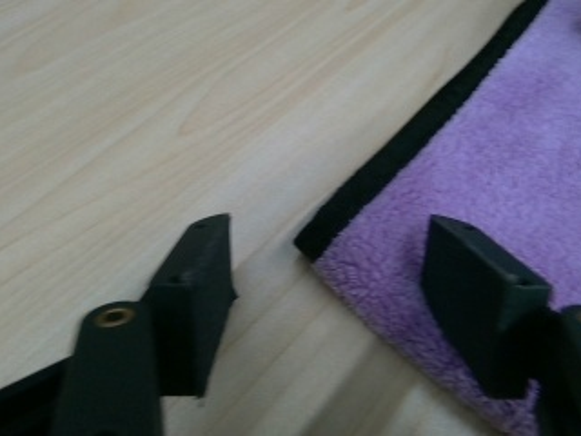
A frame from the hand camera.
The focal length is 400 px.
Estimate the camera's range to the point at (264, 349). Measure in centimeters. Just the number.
10.3
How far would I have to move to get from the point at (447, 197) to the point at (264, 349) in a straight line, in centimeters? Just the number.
6.2
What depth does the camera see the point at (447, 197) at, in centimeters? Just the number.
10.1
